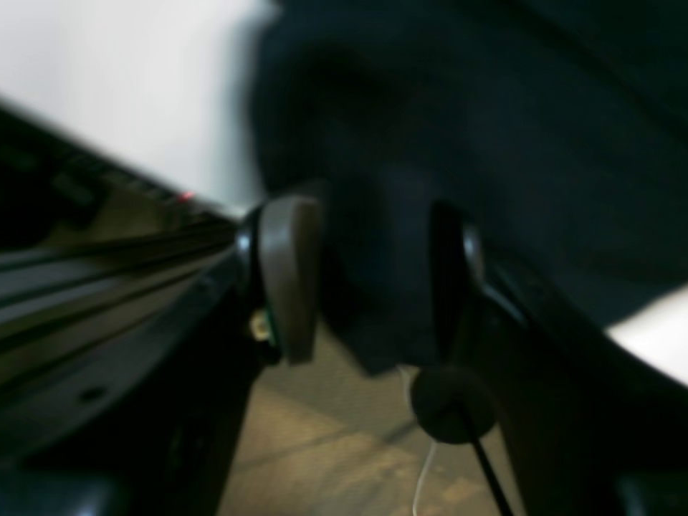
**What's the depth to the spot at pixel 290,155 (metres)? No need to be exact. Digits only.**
0.13

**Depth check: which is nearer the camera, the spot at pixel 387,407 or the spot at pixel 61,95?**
spot at pixel 61,95

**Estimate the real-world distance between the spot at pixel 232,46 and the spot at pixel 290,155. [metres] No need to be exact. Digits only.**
0.04

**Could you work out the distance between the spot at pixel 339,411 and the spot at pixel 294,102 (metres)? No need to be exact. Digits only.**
0.94

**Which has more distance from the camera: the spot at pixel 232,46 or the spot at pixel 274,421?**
spot at pixel 274,421

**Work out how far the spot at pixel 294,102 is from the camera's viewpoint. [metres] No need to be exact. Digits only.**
0.12

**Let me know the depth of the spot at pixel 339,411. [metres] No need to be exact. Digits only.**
0.96

